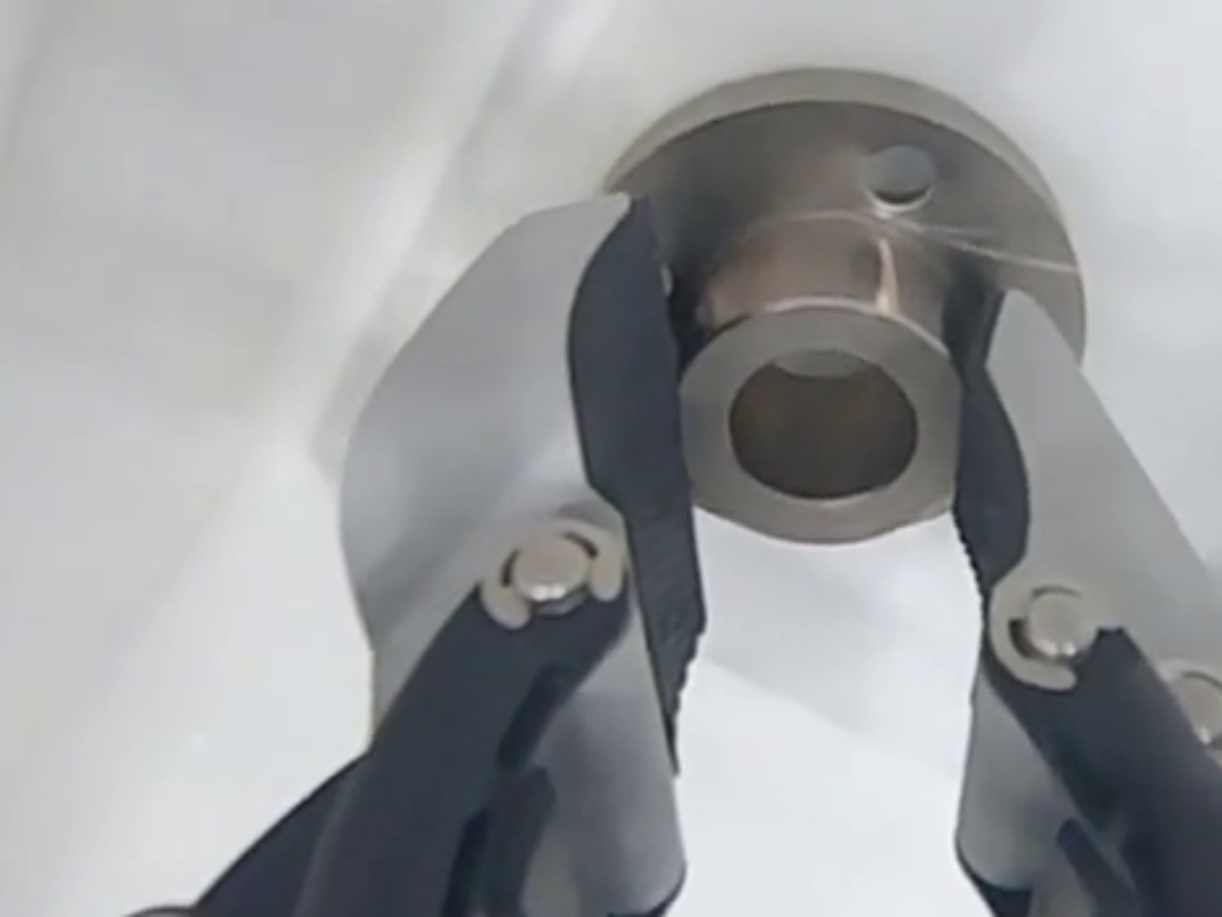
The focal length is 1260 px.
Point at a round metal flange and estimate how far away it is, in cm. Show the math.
Position in the image: (823, 205)
Endpoints: (803, 72), (922, 516)
Size in pixels = √((922 − 803)² + (516 − 72)²) = 460 px
Physical size ≈ 4.7 cm
Distance = focal length × physical size ÷ size in pixels = 1260 × 4.7 ÷ 460 = 12.9 cm
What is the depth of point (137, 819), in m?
0.201
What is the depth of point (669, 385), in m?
0.116
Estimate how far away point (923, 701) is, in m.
0.179
